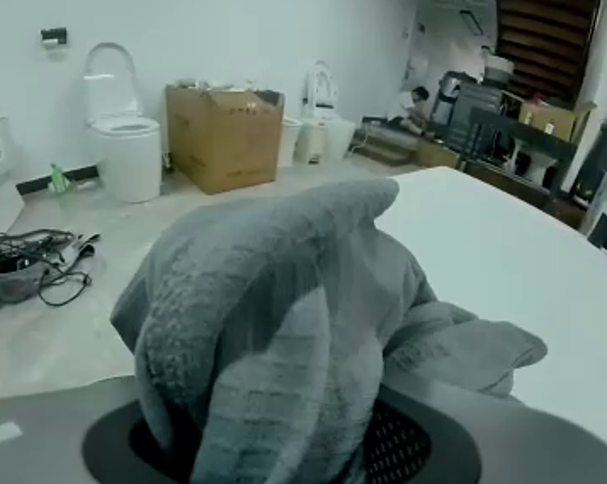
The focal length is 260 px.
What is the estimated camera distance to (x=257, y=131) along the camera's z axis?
1.55 meters

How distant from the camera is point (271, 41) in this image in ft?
6.56

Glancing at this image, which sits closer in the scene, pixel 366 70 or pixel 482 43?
pixel 366 70

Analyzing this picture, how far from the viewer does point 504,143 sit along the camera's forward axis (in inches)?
96.26

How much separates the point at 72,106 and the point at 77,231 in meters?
1.00

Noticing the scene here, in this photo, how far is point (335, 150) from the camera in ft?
8.48

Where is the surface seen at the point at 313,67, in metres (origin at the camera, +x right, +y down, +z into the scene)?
(0.131, -1.871, 2.437)

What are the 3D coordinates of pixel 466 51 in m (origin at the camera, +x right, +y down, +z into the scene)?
(3.194, -3.617, 3.836)

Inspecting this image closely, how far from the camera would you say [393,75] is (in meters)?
3.48

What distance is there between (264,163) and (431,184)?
4.331ft

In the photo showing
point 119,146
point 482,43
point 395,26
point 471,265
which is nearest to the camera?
point 471,265

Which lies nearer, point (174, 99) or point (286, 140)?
point (174, 99)

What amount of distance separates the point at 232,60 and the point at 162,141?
0.92m

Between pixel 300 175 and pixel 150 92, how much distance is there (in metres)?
1.36

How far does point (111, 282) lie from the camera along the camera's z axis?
2.800 feet

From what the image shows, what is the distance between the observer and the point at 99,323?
702 mm

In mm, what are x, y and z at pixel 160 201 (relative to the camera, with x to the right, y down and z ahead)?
(-868, -249, 1421)

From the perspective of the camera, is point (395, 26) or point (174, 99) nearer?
point (174, 99)

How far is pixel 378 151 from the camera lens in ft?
9.48

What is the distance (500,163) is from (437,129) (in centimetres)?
118.9

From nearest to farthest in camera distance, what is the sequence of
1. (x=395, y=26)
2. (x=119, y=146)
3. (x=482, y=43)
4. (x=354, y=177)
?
1. (x=119, y=146)
2. (x=354, y=177)
3. (x=395, y=26)
4. (x=482, y=43)

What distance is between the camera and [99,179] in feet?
5.13

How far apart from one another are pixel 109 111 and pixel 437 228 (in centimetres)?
190.0
